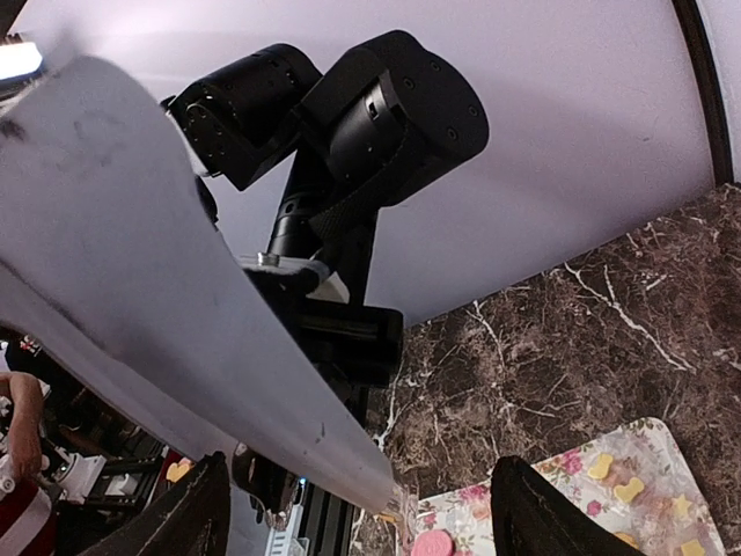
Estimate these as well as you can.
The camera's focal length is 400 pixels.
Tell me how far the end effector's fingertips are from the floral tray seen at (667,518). 328 mm
